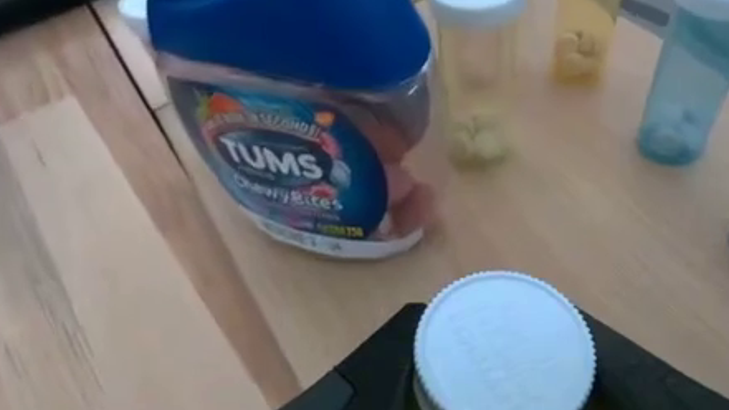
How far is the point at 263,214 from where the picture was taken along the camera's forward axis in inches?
6.53

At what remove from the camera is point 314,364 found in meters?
0.150

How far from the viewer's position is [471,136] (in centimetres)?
18.2

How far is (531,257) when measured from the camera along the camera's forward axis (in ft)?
0.524

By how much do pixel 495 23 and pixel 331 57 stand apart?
5.6cm

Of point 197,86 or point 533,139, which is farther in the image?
point 533,139

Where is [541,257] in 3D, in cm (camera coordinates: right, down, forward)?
(5.5, 1.6, 15.9)

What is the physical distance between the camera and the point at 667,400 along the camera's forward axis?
59mm

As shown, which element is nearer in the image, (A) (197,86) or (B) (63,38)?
(A) (197,86)

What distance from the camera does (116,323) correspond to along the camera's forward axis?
229 mm

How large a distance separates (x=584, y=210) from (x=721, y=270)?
44 mm

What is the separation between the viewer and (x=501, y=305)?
79 mm

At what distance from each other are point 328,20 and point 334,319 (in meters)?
0.085

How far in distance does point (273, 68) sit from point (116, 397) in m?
0.152

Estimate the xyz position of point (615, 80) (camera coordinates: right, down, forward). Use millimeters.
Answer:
(101, -51, 208)

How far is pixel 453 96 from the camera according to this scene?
172 millimetres

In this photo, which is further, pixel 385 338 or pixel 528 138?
pixel 528 138

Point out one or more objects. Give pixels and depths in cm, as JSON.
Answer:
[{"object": "shelf", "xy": [622, 248], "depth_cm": 15.6}]
